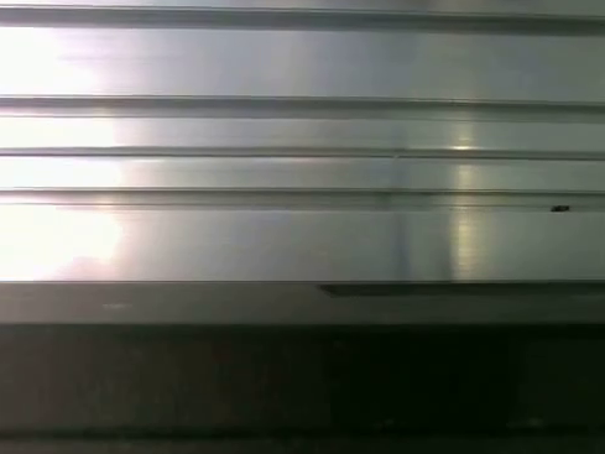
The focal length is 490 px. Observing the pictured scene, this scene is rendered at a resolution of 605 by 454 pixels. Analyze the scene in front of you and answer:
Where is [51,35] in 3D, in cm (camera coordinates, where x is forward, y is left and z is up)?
(21.7, 10.9, 8.3)

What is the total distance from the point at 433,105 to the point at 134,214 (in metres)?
0.141

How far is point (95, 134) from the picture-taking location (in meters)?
0.216

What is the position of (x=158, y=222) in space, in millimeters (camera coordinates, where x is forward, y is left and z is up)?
(218, 63, 2)

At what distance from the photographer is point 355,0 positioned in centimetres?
22.1

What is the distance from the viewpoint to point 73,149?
21.7cm

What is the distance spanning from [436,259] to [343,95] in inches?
3.28

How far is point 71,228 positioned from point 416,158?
156 millimetres

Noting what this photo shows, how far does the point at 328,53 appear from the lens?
0.219 metres

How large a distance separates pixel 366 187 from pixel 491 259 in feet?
0.214

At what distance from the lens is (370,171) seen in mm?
220

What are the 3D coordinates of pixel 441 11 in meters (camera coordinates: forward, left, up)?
(0.222, -0.062, 0.096)

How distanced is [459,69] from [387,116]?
0.039m

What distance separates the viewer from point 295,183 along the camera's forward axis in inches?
8.64

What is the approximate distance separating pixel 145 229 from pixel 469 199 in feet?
0.478

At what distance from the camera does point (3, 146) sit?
216 millimetres

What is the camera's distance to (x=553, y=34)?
22.3 cm

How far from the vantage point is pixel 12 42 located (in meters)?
0.216
